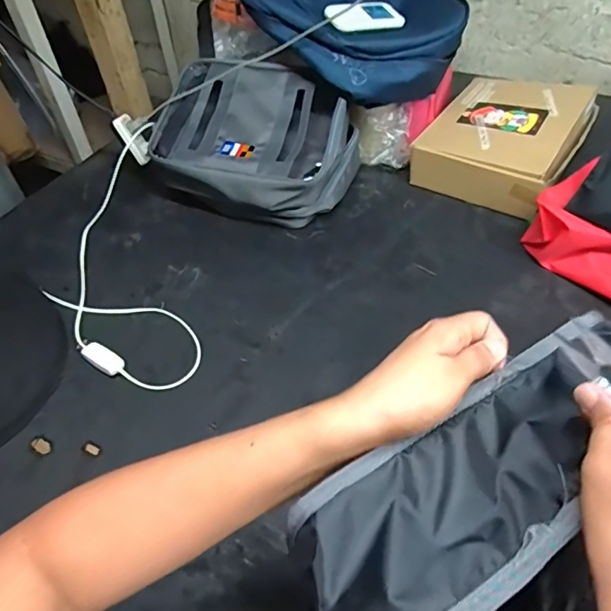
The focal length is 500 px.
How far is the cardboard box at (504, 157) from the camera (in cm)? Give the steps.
Edge pixels: (411, 144), (582, 143)
Real size: about 27.8 cm
Size in pixels = sqrt((582 - 411)^2 + (144 - 143)^2) = 171 px
Distance from the camera = focal length * real size / size in pixels = 500 * 27.8 / 171 = 81.3 cm
